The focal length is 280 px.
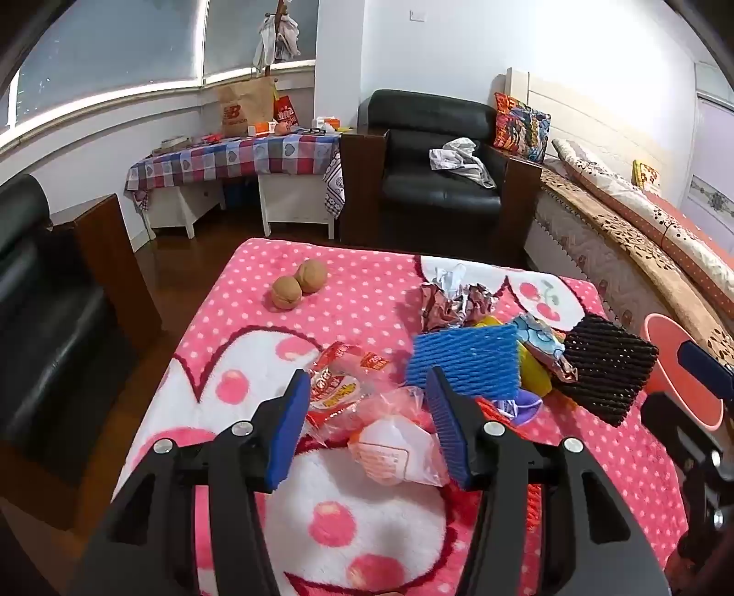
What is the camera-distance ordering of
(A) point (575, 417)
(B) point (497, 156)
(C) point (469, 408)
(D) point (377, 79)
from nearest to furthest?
(C) point (469, 408) → (A) point (575, 417) → (B) point (497, 156) → (D) point (377, 79)

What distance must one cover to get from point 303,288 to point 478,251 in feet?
3.83

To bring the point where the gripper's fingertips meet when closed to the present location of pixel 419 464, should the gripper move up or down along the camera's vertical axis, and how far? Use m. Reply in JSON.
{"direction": "down", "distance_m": 0.055}

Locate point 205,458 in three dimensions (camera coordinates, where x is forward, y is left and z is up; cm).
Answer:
(6.4, 4.8, -4.6)

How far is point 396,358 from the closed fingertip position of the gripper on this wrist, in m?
0.12

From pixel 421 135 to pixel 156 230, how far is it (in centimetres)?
175.6

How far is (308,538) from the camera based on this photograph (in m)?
0.12

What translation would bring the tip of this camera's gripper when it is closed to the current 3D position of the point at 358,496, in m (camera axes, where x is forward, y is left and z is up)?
(0.022, 0.006, -0.091)

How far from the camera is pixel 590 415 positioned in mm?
193

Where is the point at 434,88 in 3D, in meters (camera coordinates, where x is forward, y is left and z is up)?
(1.363, -0.414, 1.344)

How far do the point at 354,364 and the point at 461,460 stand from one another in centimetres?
14.8

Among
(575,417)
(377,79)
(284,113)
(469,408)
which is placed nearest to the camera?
(469,408)

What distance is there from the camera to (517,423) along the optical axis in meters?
0.18

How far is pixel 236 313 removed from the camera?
26.3 centimetres

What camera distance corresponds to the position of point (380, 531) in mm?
133

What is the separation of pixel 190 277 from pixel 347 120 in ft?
4.17

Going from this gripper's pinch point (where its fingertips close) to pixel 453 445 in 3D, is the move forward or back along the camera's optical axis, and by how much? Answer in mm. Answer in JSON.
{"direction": "back", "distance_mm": 51}

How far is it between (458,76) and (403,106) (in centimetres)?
47.2

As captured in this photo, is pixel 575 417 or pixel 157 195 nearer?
pixel 575 417

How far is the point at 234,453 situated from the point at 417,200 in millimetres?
1203

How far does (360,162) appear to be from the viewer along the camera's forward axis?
3.525 ft

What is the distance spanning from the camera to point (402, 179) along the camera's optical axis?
1.14m

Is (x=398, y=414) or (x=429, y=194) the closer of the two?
(x=398, y=414)

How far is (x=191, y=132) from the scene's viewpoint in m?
1.55

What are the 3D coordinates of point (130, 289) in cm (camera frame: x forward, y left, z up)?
(65.5, 75.0, 4.2)

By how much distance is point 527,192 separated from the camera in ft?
3.48

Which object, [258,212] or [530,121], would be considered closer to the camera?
[530,121]
